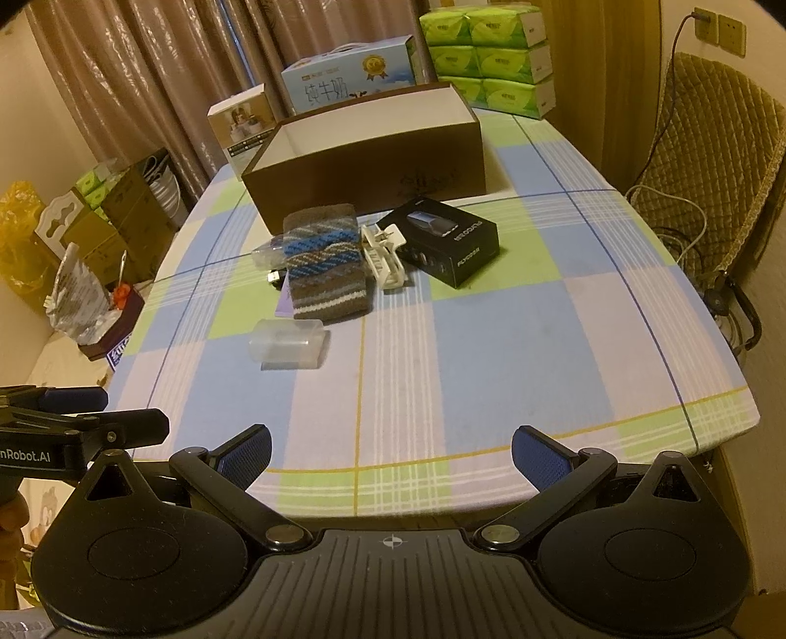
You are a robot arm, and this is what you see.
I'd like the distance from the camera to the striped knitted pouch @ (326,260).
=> 414 mm
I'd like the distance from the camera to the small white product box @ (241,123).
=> 636 mm
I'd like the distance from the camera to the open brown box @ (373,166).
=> 464 mm
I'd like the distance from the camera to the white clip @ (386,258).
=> 413 mm
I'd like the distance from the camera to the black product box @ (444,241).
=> 385 mm
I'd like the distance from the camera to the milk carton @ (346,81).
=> 618 mm
